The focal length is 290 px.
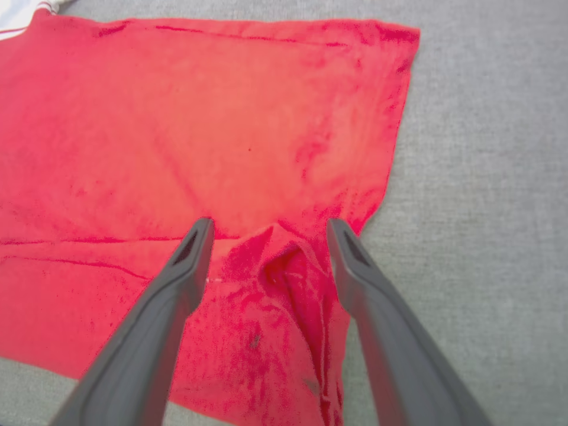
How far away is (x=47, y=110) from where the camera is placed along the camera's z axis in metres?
0.193

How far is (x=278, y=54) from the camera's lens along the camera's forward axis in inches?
7.27

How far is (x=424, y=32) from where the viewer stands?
0.180 meters

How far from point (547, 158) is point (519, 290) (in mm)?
69

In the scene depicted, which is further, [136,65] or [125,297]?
[136,65]

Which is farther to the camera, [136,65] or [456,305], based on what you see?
[136,65]

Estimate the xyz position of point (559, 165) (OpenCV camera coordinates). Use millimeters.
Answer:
(138, -24, 147)

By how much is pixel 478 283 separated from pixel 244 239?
4.35 inches

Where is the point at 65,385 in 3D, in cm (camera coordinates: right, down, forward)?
(-11.6, 9.2, 14.4)

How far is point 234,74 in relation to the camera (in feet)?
0.601

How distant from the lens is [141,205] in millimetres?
162

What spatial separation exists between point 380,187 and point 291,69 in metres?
0.093

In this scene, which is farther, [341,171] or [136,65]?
[136,65]

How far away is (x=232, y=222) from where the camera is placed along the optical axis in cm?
15.3

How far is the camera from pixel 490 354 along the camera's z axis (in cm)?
12.8

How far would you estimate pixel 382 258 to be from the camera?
143 mm

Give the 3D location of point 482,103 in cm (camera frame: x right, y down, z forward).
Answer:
(10.8, -6.0, 16.1)

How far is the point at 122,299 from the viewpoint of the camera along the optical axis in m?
0.150

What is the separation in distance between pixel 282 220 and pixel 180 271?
0.252ft

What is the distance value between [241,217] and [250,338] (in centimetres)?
6.0

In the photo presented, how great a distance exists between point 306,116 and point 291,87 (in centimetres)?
2.4
